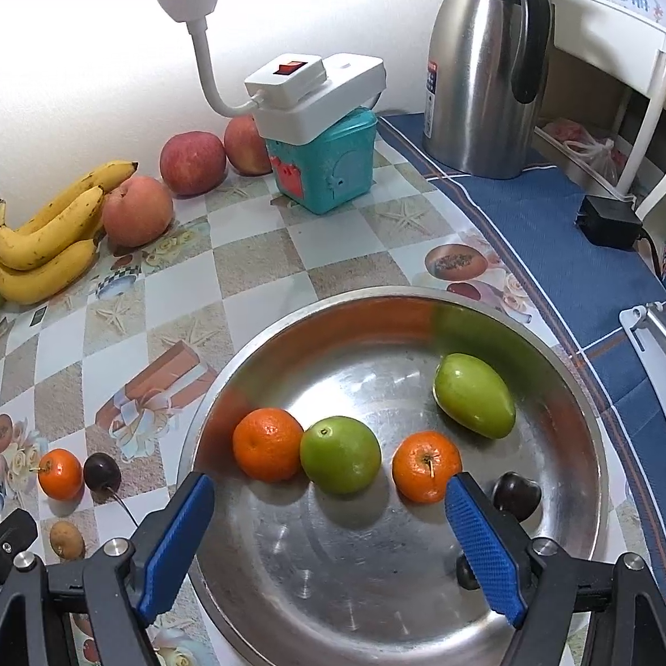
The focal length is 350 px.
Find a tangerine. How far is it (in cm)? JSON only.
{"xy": [427, 459], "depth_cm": 15.9}
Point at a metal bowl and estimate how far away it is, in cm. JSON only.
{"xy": [342, 597], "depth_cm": 16.0}
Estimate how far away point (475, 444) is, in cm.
18.7
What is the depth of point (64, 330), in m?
0.250
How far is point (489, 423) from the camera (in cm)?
16.8
